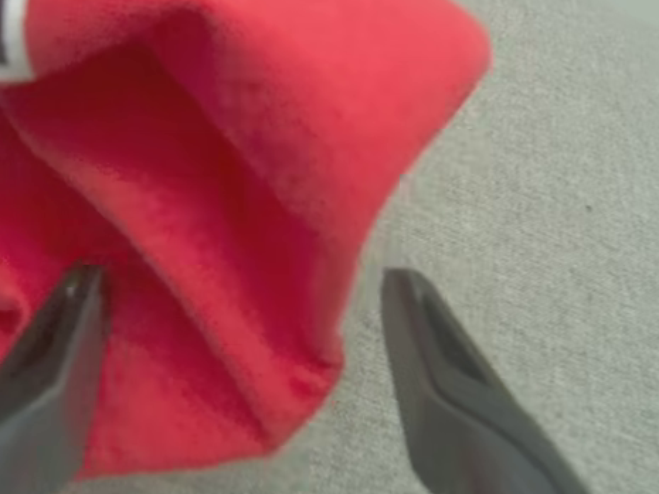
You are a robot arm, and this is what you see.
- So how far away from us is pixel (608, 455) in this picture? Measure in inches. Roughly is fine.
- about 7 in
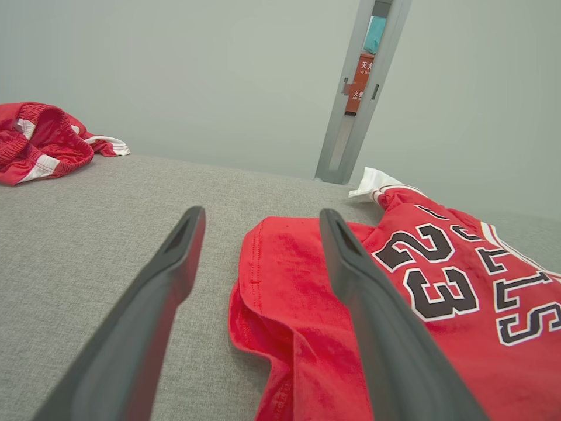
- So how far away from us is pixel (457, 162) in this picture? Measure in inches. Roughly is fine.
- about 31 in
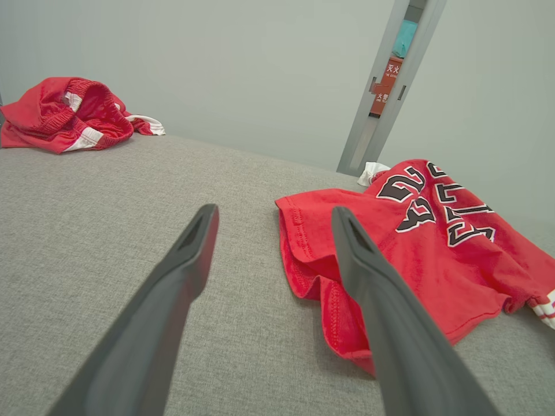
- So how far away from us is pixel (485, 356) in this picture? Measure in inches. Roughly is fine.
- about 9 in
